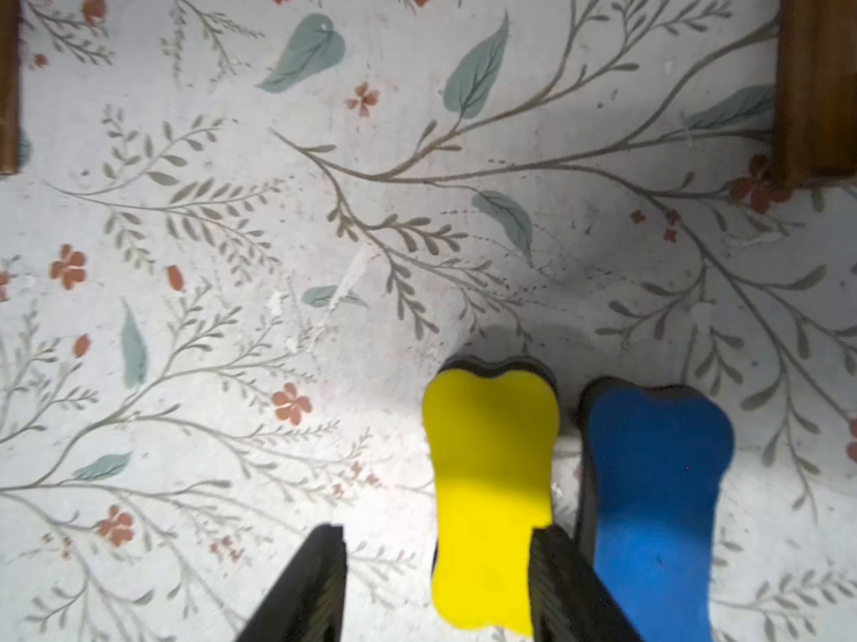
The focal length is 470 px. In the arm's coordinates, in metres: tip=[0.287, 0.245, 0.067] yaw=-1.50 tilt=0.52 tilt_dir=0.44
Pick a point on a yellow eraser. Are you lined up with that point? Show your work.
Yellow eraser: at (485, 488)
Going straight down, the gripper lands at: (471, 474)
Gap right in the picture ~ 0.004 m
Gap up in the picture ~ -0.003 m
Picture right, in the arm's axes = (cos(yaw), sin(yaw)) = (cos(-1.50), sin(-1.50)) = (0.071, -0.997)
Picture up, in the arm's axes = (-sin(yaw), cos(yaw)) = (0.997, 0.071)
Move = gap right * picture right + gap up * picture up = 0.004 * (0.071, -0.997) + (-0.003) * (0.997, 0.071) = (-0.003, -0.004) m
Goal = tip + move = (0.287, 0.245) + (-0.003, -0.004) = (0.284, 0.241) m
Length of the move = sqrt((-0.003)**2 + (-0.004)**2) = 0.005 m
Lined up (within 0.02 m)? 0.005 < 0.02, so yes
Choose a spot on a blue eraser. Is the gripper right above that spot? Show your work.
Blue eraser: at (654, 511)
Going straight down, the gripper lands at: (471, 474)
Gap right in the picture ~ 0.050 m
Gap up in the picture ~ -0.005 m
Picture right, in the arm's axes = (cos(yaw), sin(yaw)) = (cos(-1.50), sin(-1.50)) = (0.071, -0.997)
Picture up, in the arm's axes = (-sin(yaw), cos(yaw)) = (0.997, 0.071)
Move = gap right * picture right + gap up * picture up = 0.050 * (0.071, -0.997) + (-0.005) * (0.997, 0.071) = (-0.001, -0.050) m
Goal = tip + move = (0.287, 0.245) + (-0.001, -0.050) = (0.286, 0.195) m
Length of the move = sqrt((-0.001)**2 + (-0.050)**2) = 0.050 m
Lined up (within 0.02 m)? 0.050 >= 0.02, so no
